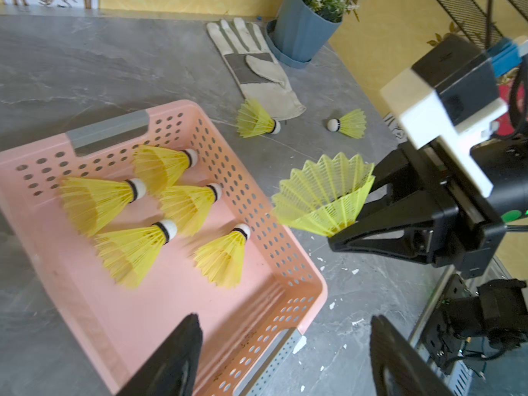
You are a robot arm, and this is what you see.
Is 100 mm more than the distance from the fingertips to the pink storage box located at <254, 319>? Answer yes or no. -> no
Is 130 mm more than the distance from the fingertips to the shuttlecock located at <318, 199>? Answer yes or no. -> yes
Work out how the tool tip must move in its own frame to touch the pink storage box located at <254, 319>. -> left by 34 mm; down by 213 mm; forward by 163 mm
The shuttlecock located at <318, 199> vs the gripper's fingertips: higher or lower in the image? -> higher
